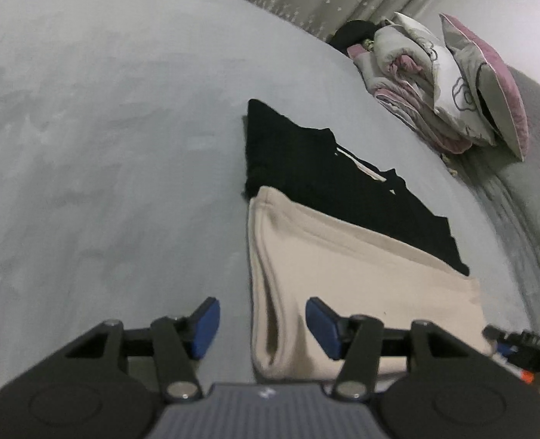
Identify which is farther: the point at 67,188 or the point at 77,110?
the point at 77,110

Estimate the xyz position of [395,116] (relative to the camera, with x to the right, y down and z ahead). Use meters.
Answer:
(0.461, -0.384, 0.931)

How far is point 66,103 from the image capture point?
0.641ft

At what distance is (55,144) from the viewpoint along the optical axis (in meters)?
0.17

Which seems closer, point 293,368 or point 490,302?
point 293,368

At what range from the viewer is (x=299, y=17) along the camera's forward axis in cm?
200.5

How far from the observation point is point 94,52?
26.0 cm

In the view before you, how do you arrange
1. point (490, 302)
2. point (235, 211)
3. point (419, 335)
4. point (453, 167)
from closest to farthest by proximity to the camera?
point (419, 335), point (235, 211), point (490, 302), point (453, 167)

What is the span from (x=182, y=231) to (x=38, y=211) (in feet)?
0.33

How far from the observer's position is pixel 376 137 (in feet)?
1.91

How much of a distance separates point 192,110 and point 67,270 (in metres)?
0.21

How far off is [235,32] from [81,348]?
0.70m

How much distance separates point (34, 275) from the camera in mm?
116

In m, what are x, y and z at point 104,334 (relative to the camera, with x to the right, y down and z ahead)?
(-0.057, 0.038, 0.079)

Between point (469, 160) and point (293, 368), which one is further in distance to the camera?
point (469, 160)

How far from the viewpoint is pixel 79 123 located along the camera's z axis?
19.2cm

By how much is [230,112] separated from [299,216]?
0.532 ft

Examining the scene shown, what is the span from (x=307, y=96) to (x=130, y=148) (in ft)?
1.27

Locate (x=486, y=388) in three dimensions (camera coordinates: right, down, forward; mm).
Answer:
(53, 40, 45)

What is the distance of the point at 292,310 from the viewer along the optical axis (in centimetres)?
17.5

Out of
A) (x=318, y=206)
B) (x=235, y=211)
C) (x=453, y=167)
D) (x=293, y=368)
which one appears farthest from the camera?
(x=453, y=167)

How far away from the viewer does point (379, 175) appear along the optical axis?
0.43m

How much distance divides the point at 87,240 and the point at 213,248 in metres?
0.09
